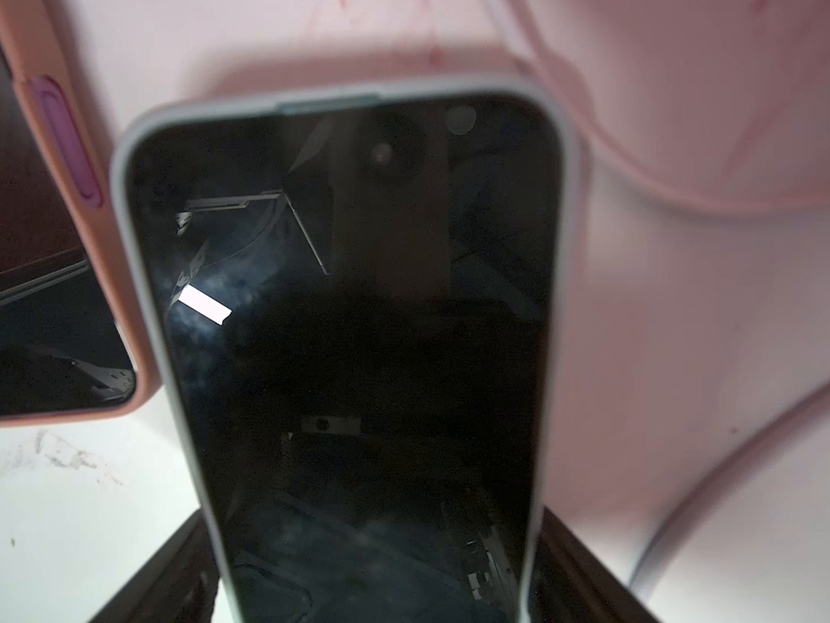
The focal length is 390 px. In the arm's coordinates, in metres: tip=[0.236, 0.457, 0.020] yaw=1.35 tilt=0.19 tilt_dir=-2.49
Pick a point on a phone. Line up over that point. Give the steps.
Phone: pixel (336, 428)
Going straight down, the gripper lands at: (368, 532)
Offset right in the picture ~ -0.005 m
Offset up in the picture ~ 0.034 m
Picture right, in the arm's axes = (cos(yaw), sin(yaw)) = (cos(1.35), sin(1.35)) = (0.219, 0.976)
Picture up, in the arm's axes = (-sin(yaw), cos(yaw)) = (-0.976, 0.219)
Move = offset right * picture right + offset up * picture up = -0.005 * (0.219, 0.976) + 0.034 * (-0.976, 0.219) = (-0.034, 0.003) m
Target = tip + move = (0.236, 0.457) + (-0.034, 0.003) = (0.202, 0.460) m
Distance to move = sqrt((-0.034)**2 + 0.003**2) = 0.034 m
Lined up to begin with (within 0.02 m)? 0.034 >= 0.02, so no
